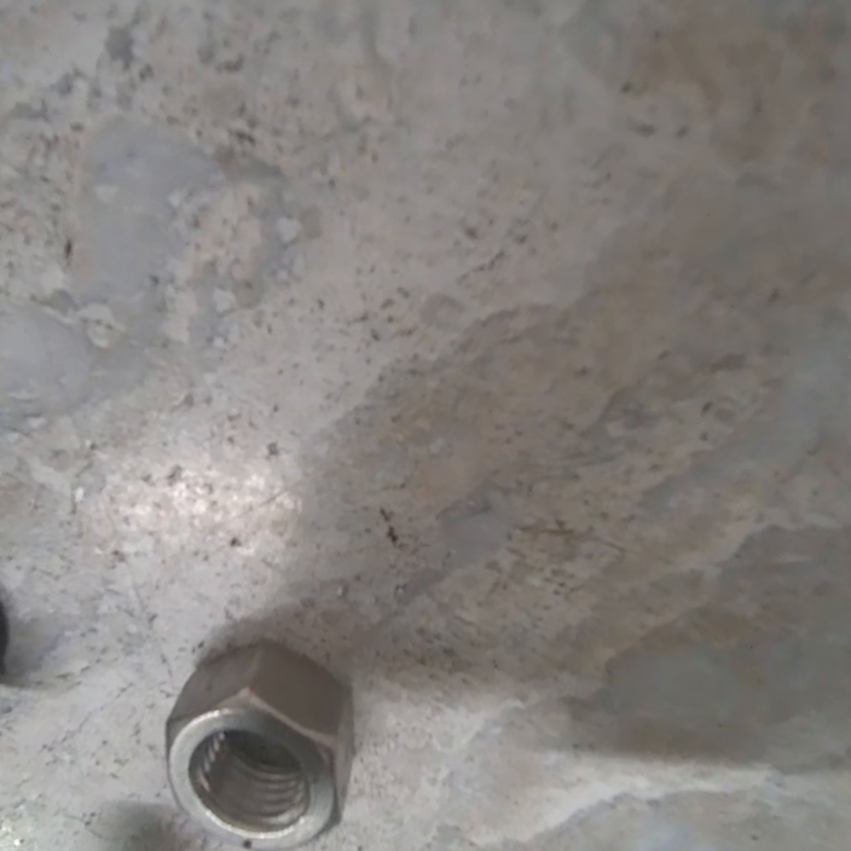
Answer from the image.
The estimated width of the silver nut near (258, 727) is 1.0in.
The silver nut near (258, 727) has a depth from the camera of 4.2in.
